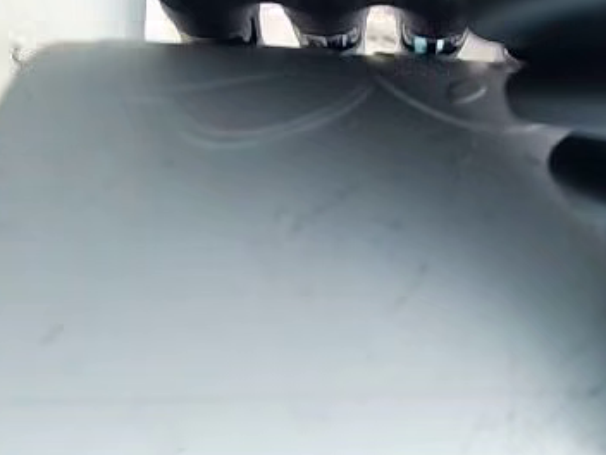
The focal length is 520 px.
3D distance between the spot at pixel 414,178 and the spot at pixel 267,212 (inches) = 1
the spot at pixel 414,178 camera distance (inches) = 3
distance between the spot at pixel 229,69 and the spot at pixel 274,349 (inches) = 2
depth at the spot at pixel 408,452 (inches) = 3
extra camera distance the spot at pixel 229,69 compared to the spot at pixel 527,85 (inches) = 1
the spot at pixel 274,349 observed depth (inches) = 3
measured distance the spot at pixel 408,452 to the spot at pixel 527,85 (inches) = 2
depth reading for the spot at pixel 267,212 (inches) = 3
